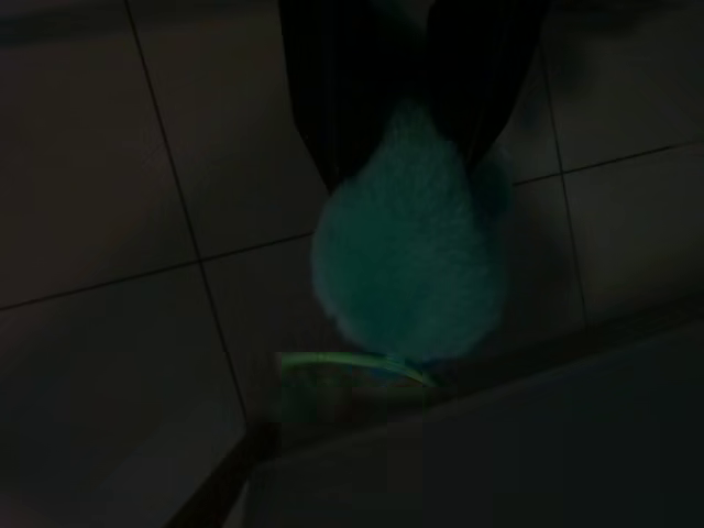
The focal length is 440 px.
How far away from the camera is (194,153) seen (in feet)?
1.969

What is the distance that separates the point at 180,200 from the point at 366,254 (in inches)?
22.83

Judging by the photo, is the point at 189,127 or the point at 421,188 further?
the point at 189,127

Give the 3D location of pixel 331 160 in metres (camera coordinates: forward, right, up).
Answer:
(0.080, -0.004, 0.020)

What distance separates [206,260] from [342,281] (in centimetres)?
56.7

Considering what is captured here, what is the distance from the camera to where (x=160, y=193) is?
600mm

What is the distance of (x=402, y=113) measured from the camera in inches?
3.05

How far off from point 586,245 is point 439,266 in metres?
0.768

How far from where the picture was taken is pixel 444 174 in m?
0.078

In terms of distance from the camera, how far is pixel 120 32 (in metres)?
0.562

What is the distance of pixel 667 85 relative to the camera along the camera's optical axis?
0.783m

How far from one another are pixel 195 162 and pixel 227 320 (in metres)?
0.228

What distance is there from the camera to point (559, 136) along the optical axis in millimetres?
718

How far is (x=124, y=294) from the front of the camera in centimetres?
60.7

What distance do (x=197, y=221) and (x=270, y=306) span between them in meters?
0.158

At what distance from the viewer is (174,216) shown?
60.7 centimetres

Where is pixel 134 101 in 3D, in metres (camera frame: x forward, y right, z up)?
(0.579, -0.291, 0.227)

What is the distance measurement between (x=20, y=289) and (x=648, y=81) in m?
1.063

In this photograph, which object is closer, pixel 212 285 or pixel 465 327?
pixel 465 327

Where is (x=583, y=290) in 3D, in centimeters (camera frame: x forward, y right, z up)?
(75.0, 39.9, -3.4)

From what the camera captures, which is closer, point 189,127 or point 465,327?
point 465,327
